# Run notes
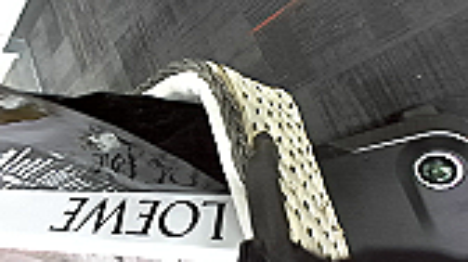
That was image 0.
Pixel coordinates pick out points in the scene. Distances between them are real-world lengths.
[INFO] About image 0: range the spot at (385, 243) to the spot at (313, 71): 472 mm
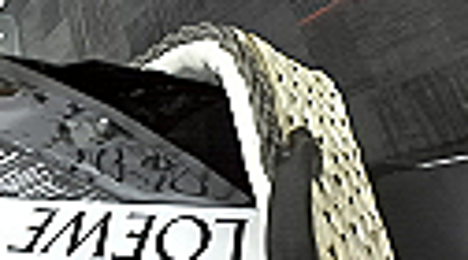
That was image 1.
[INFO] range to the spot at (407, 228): 462 mm
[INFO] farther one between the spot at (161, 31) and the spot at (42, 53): the spot at (42, 53)
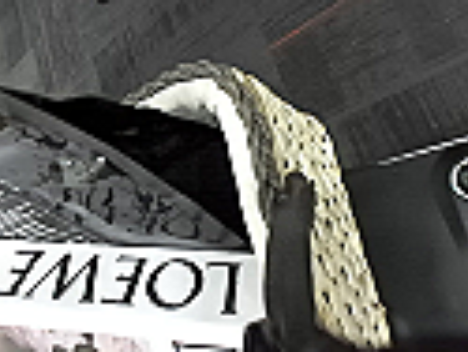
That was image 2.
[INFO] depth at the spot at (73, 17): 1316 mm
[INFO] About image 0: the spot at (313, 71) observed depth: 698 mm
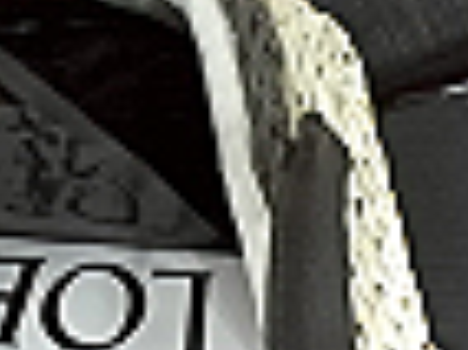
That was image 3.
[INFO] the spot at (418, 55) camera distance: 729 mm
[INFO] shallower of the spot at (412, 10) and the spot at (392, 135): the spot at (392, 135)
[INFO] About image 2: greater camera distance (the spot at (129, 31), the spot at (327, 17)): the spot at (129, 31)
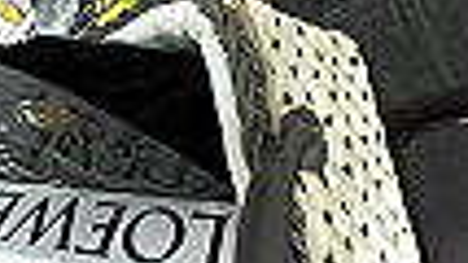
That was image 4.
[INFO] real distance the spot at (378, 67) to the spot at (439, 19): 137 mm
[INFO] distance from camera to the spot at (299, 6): 728 mm
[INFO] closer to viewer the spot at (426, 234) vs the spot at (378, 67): the spot at (426, 234)
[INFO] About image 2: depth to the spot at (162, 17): 1059 mm
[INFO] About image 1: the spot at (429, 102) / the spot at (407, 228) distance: 348 mm
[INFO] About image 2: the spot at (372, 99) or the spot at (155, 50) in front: the spot at (372, 99)
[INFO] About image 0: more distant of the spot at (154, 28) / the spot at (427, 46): the spot at (154, 28)
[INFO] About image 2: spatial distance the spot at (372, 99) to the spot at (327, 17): 232 mm
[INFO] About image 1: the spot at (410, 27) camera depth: 719 mm
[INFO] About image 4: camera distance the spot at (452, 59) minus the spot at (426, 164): 229 mm
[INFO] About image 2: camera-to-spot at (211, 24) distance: 959 mm
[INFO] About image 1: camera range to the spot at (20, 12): 1834 mm
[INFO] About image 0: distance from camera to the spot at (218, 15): 849 mm
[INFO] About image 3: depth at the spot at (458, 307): 452 mm
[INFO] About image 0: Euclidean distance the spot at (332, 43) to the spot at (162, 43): 666 mm
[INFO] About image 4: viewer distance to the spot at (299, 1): 727 mm
